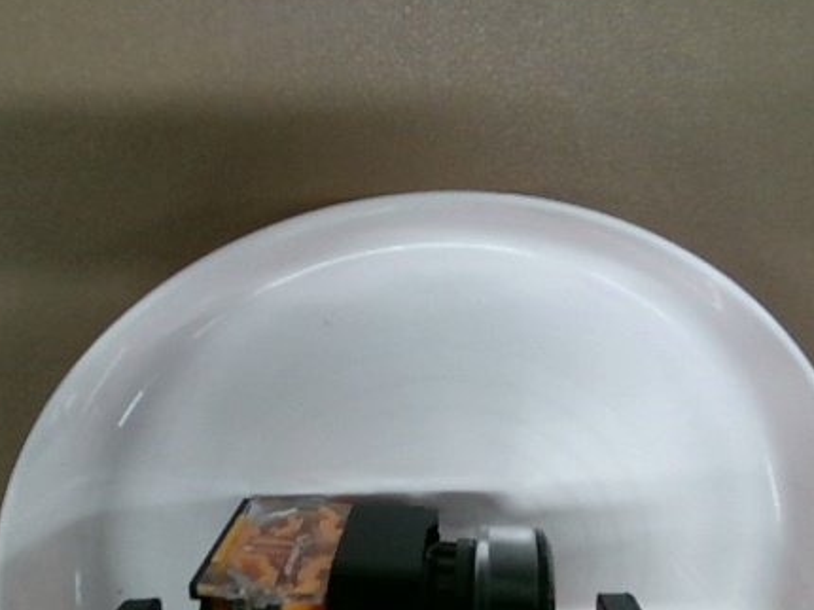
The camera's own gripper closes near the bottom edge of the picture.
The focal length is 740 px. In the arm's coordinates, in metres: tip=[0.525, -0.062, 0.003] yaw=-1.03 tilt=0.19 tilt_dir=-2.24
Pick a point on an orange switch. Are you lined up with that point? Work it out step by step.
Orange switch: pixel (370, 605)
Spot straight below the gripper: (379, 608)
Error right in the image ≈ -0.002 m
Error up in the image ≈ 0.021 m
Image right, in the arm's axes = (cos(yaw), sin(yaw)) = (cos(-1.03), sin(-1.03)) = (0.515, -0.857)
Image up, in the arm's axes = (-sin(yaw), cos(yaw)) = (0.857, 0.515)
Move = error right · image right + error up · image up = -0.002 · (0.515, -0.857) + 0.021 · (0.857, 0.515) = (0.017, 0.013) m
New position = tip + move = (0.525, -0.062) + (0.017, 0.013) = (0.542, -0.049) m
Length of the move = √(0.017² + 0.013²) = 0.021 m
Lined up (within 0.02 m)? 0.021 ≥ 0.02, so no
